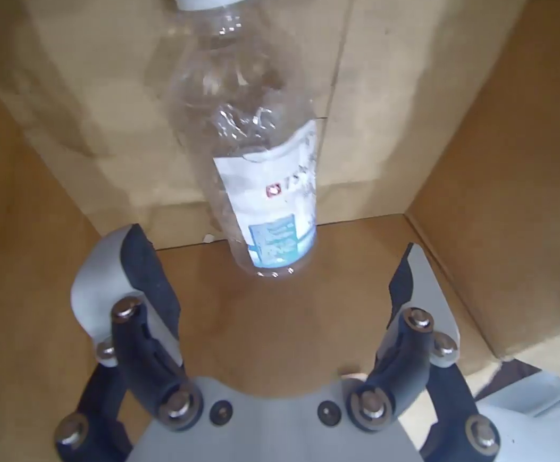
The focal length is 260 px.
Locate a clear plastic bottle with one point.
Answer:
(245, 152)

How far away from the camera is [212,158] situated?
10.7 cm

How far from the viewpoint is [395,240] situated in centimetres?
24.8

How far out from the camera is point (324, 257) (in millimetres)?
232

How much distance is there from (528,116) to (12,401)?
302 mm

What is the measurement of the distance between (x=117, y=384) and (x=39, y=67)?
14.1cm

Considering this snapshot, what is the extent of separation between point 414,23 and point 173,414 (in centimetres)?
19.7

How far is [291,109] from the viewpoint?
10.3cm

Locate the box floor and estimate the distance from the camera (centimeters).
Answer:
[245, 322], 19.2 centimeters

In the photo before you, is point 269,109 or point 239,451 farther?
point 269,109

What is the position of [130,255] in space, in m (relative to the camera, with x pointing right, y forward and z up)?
(-0.059, 0.098, -0.010)

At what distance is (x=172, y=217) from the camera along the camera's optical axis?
20.1 centimetres

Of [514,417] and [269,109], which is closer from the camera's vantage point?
[269,109]

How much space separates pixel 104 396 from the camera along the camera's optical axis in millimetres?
74

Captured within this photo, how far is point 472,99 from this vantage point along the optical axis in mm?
176

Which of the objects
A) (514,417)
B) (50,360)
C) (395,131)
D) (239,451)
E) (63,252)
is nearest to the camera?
(239,451)

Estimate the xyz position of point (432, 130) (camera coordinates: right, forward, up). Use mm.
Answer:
(117, 192, 77)

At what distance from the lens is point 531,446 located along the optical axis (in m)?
0.300

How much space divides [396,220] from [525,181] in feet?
0.389
